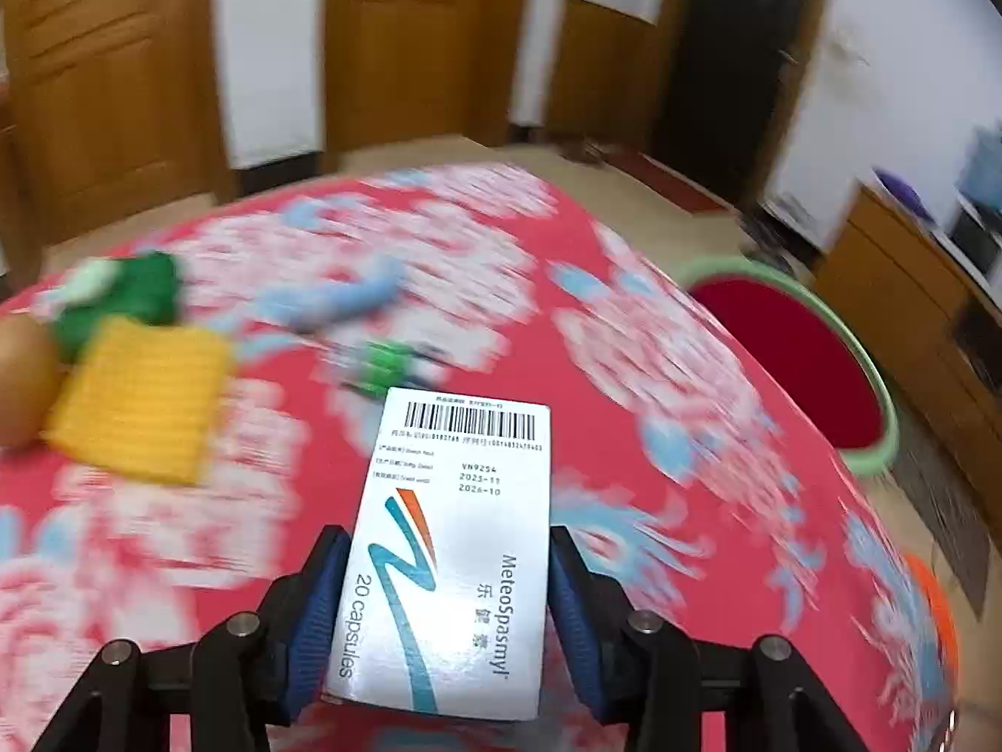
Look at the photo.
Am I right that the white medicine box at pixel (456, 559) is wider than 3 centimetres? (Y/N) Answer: Y
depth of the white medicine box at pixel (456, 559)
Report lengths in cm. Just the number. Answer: 10.4
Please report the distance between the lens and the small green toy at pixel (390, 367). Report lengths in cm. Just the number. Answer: 19.1
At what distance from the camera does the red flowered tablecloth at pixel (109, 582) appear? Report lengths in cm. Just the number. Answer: 13.3
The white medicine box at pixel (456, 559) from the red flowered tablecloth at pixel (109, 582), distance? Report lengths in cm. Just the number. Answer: 14.2
